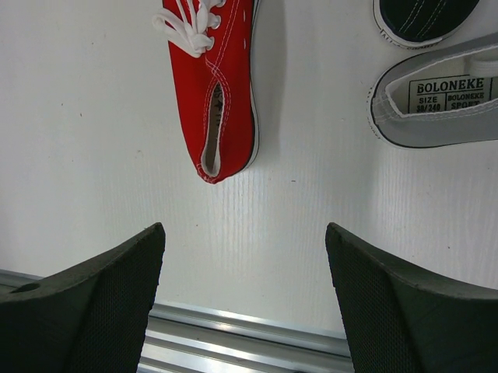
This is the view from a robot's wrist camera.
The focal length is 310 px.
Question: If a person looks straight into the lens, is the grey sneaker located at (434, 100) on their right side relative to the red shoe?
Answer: no

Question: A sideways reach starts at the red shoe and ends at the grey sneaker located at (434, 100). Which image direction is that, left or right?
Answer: right

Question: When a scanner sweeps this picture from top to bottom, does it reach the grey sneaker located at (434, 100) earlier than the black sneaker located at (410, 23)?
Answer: no

